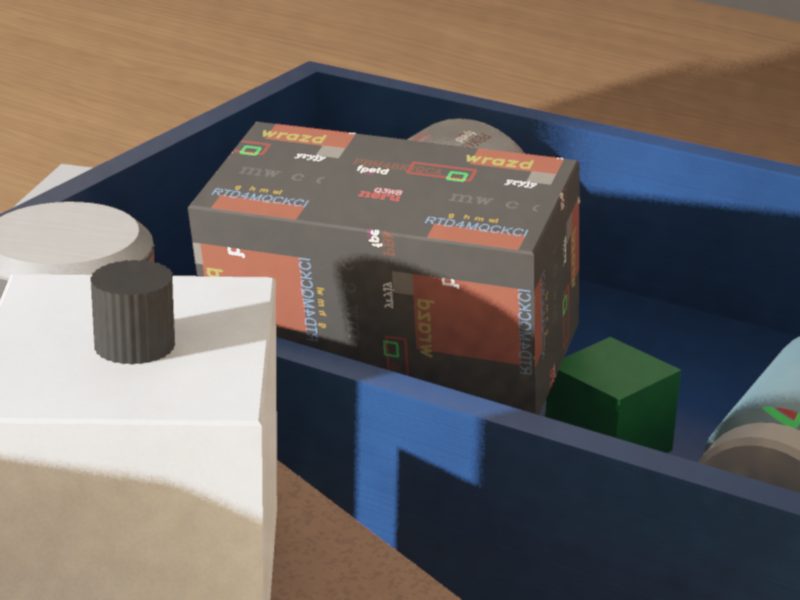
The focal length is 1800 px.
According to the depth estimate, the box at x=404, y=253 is 613 millimeters from the camera.
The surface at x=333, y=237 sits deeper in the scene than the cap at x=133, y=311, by 207 millimeters.
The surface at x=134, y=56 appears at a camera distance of 1093 millimeters.
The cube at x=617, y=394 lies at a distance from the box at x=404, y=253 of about 97 millimeters.
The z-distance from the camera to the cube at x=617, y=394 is 647 millimeters.
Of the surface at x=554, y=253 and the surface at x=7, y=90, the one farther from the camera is the surface at x=7, y=90.
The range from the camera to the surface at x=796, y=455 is 575 millimeters.
